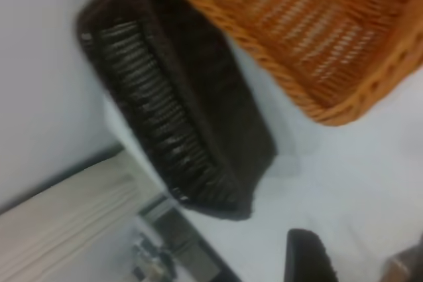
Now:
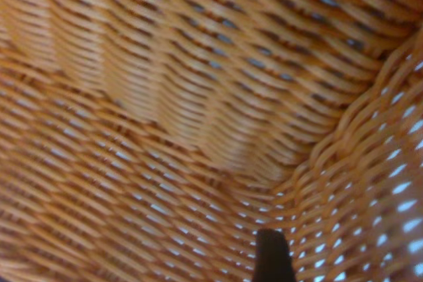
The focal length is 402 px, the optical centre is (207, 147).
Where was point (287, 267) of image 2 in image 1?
on the gripper
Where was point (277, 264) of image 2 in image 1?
on the gripper
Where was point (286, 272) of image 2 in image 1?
on the gripper
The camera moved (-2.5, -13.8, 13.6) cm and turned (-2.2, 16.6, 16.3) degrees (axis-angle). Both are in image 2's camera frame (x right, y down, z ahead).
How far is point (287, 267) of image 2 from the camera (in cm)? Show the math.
Same point in image 1: it moves with the camera, so can't triangulate
Estimated depth ≈ 9.7 cm
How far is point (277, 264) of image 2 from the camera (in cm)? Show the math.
Same point in image 1: it moves with the camera, so can't triangulate
Estimated depth ≈ 9.8 cm
